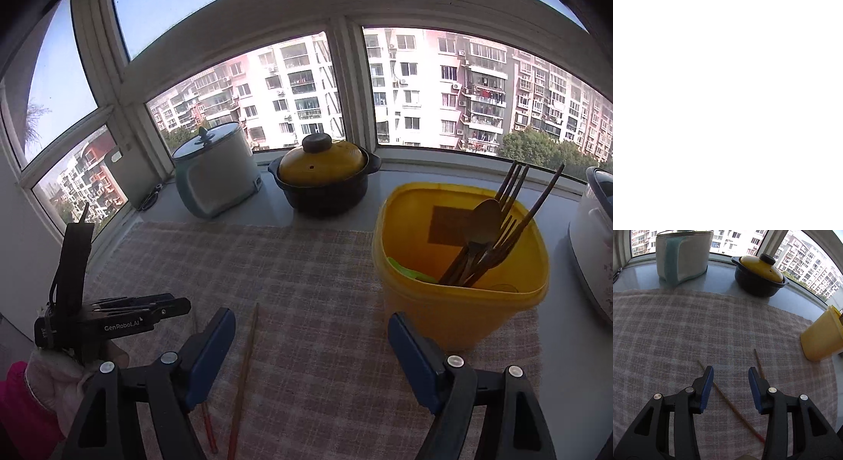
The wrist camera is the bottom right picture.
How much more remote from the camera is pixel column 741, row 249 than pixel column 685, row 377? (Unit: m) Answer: 0.161
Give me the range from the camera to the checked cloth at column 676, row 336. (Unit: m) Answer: 0.186
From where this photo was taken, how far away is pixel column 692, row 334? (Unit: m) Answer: 0.196
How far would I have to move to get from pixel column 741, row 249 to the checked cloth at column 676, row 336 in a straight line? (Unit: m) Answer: 0.436
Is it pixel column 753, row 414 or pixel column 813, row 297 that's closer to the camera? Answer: pixel column 753, row 414
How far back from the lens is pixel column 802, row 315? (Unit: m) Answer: 0.346
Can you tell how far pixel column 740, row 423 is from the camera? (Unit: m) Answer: 0.149
